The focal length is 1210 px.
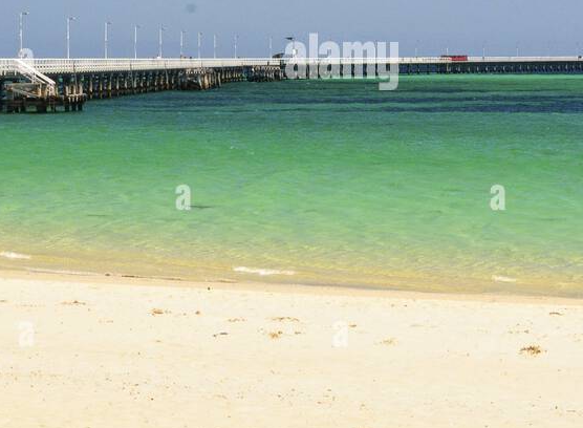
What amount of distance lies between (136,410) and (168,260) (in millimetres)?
13130

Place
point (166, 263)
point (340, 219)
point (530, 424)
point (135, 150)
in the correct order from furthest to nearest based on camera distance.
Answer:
1. point (135, 150)
2. point (340, 219)
3. point (166, 263)
4. point (530, 424)

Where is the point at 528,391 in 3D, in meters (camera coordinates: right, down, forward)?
(2.28, 1.70, 11.76)

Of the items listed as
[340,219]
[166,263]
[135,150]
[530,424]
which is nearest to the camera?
[530,424]

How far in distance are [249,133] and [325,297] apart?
177 feet

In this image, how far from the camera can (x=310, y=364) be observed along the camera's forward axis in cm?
1301

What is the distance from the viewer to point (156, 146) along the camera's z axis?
59.3m

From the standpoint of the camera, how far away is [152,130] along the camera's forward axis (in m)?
73.5

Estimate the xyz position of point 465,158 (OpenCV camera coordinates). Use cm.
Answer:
(739, -234, 5151)

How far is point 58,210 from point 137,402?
71.6 feet

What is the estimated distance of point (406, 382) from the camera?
480 inches

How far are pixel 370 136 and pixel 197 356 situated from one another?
55316 millimetres

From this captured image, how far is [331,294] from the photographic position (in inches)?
739

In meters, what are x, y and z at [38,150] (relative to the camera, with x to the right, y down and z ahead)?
(-11.36, -2.87, 55.03)

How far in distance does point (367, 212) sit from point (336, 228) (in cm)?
319

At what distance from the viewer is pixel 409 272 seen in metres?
22.4

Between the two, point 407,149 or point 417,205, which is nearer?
point 417,205

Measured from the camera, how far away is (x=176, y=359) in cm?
1321

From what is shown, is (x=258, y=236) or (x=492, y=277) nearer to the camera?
(x=492, y=277)

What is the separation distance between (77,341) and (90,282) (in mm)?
5636

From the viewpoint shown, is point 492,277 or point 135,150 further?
point 135,150

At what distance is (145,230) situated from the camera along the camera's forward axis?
28.4 m

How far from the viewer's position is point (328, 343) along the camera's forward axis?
14217 mm
